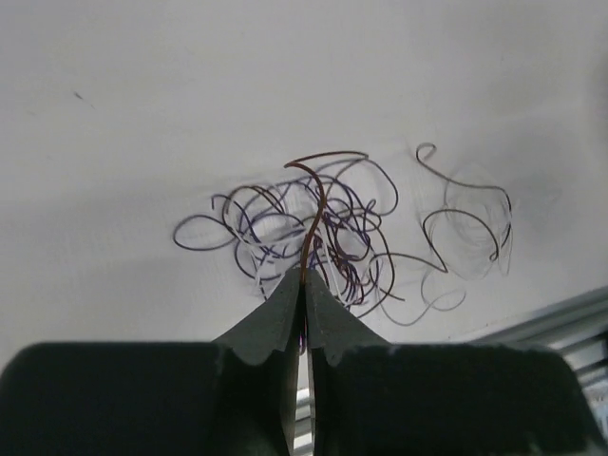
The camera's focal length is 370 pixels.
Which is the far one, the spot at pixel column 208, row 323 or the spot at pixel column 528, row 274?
spot at pixel column 528, row 274
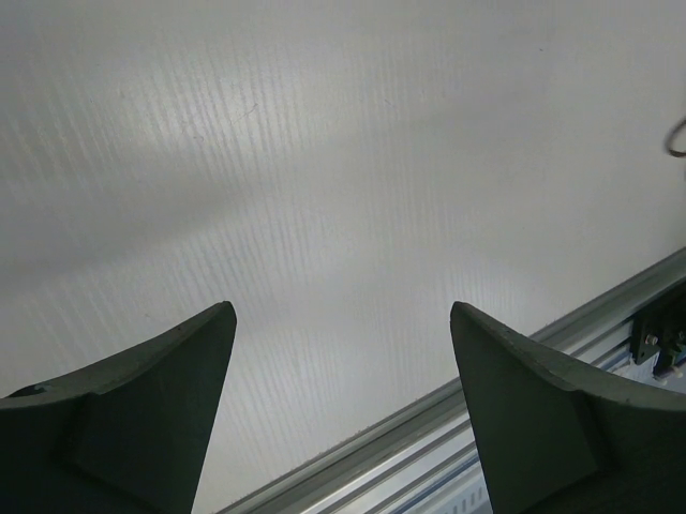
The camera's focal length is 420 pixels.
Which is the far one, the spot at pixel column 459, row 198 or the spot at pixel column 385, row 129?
spot at pixel column 459, row 198
